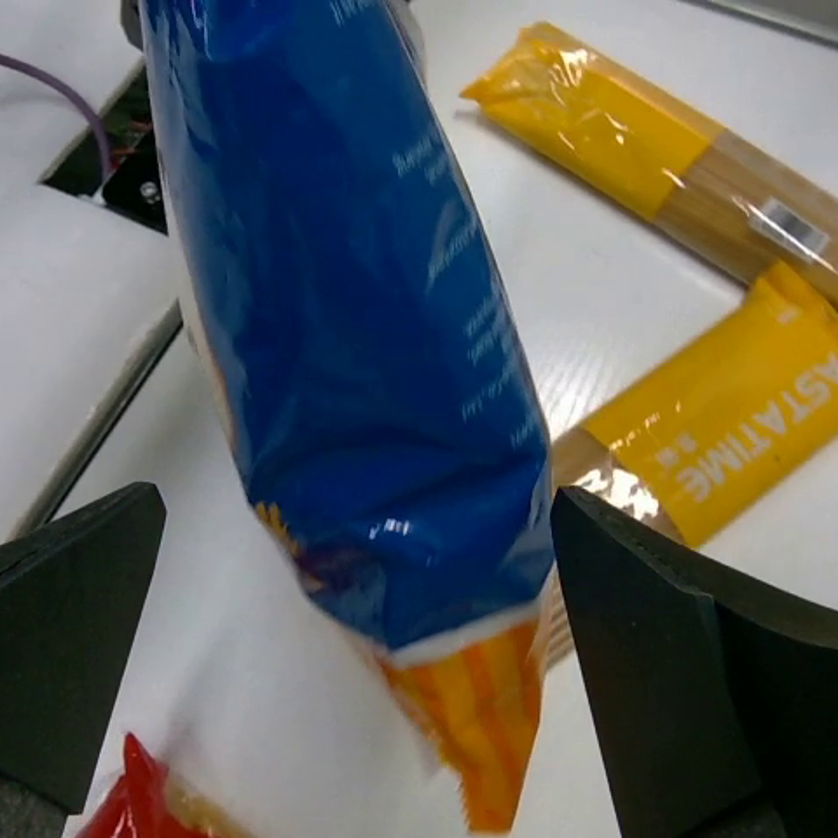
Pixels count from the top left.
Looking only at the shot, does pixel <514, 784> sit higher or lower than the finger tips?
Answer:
Pixel <514, 784> is lower in the shot.
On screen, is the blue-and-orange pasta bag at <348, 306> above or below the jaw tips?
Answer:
The blue-and-orange pasta bag at <348, 306> appears above the jaw tips in the picture.
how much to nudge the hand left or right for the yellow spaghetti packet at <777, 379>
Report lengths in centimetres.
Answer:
Estimate: 21.0 cm to the right.
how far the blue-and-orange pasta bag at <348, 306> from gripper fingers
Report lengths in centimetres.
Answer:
5.0 cm from the fingertips.
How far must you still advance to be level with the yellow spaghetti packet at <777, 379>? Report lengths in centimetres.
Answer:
16.0 cm more.
